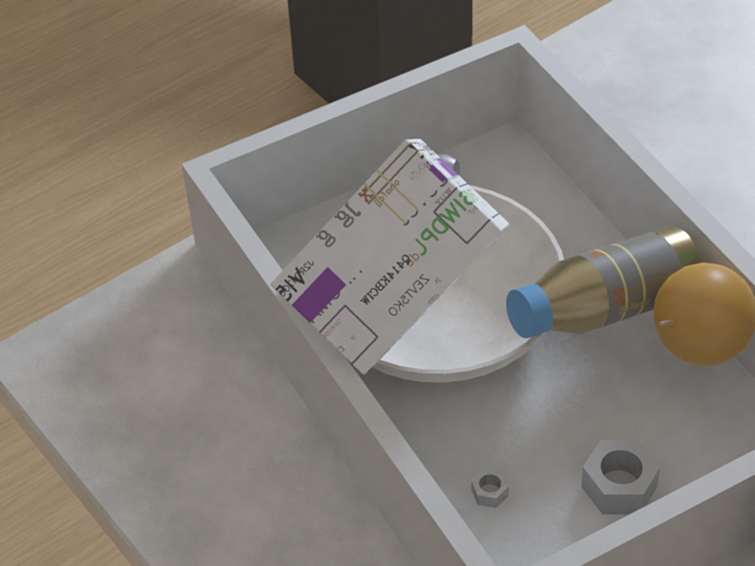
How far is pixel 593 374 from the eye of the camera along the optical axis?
1070mm

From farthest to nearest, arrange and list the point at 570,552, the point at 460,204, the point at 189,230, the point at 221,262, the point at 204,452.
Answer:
the point at 189,230 → the point at 221,262 → the point at 204,452 → the point at 460,204 → the point at 570,552

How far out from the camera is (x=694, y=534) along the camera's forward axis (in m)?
0.94

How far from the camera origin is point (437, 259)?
0.97m

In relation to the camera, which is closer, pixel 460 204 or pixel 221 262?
pixel 460 204

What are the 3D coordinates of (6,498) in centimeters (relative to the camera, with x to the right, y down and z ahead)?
(-43.4, 25.2, 201.8)

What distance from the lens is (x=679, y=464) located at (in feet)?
3.36

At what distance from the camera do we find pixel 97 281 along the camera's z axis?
224.2 centimetres

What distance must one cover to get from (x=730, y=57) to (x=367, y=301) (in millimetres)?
429

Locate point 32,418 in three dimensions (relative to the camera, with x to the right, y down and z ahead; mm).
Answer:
(-213, 84, 1067)

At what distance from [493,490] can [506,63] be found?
1.045 ft

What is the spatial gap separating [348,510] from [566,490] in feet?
0.42

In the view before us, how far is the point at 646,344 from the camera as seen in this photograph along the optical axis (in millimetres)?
1085

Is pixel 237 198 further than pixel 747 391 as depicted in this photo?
Yes

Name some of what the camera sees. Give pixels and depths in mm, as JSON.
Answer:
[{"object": "nut", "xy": [492, 479], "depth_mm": 1014}, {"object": "box", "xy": [389, 254], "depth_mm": 974}]

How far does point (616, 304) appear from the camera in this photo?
101.9 cm

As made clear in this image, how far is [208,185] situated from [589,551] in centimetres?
35.3

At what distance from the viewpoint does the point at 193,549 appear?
1.00 m
